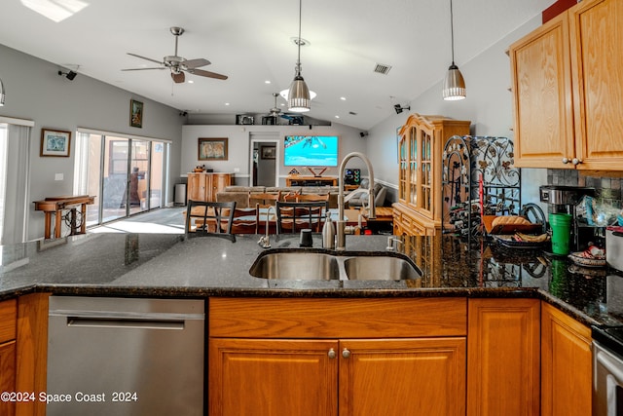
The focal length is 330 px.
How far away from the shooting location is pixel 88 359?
115cm

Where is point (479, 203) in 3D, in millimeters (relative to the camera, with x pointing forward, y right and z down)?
(2189, 1114, -32)

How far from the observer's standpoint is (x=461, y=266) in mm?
1451

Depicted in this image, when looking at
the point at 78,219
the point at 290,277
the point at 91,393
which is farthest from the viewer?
the point at 78,219

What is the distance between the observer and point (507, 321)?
1159 mm

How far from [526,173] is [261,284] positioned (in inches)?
85.4

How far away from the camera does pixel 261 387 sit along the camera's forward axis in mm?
1146

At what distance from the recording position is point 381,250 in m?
1.75

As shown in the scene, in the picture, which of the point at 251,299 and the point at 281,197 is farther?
the point at 281,197

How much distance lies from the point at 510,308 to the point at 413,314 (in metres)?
0.34

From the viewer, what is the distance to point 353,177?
962cm

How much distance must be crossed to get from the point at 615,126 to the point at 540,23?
4.89 feet

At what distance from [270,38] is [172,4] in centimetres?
111

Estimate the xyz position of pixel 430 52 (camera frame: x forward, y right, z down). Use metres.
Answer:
(3.28, 1.18, -1.55)

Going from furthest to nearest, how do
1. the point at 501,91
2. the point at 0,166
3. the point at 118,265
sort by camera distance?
1. the point at 0,166
2. the point at 501,91
3. the point at 118,265

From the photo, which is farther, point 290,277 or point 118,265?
point 290,277

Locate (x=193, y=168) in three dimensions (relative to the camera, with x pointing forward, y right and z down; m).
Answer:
(10.22, -3.66, -1.24)

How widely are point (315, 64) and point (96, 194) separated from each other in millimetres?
5204

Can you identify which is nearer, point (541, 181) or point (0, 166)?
point (541, 181)

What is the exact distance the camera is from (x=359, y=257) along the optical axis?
67.6 inches

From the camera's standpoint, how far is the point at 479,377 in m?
1.15

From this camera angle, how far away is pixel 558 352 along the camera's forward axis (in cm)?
107

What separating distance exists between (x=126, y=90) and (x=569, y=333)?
8.54 metres
